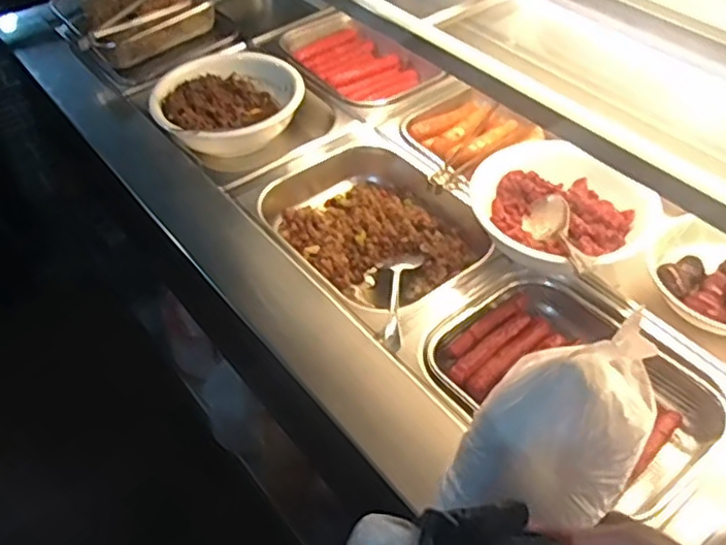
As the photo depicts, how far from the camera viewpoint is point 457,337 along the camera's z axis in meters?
0.818

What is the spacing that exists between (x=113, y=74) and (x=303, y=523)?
906 mm

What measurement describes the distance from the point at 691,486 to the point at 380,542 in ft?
3.013

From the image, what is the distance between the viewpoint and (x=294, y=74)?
1.175m

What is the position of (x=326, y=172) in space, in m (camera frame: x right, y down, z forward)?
(-0.060, -0.161, 1.099)

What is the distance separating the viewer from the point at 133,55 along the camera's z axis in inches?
48.93

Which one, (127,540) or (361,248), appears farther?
(127,540)

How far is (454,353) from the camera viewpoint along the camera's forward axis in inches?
31.77

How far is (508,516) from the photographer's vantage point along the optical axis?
31.4 cm

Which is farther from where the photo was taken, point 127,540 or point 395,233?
point 127,540

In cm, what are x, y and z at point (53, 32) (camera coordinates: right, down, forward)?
(-61.7, -47.8, 132.7)

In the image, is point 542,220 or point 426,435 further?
point 542,220

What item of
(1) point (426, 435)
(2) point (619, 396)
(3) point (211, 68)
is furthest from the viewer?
(3) point (211, 68)

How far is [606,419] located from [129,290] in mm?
1484

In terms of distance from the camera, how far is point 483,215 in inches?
33.46

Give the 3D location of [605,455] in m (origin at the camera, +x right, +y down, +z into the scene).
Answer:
(0.156, 0.118, 0.448)

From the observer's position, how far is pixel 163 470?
5.423 feet

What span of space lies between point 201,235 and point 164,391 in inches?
36.22

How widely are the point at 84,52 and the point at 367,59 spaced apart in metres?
0.519

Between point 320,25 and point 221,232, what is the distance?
64.9 cm

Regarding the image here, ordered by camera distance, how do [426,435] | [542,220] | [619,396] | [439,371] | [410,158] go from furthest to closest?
[410,158], [542,220], [439,371], [426,435], [619,396]

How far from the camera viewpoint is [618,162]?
2.004ft

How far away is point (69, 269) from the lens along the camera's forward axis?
170.2 centimetres
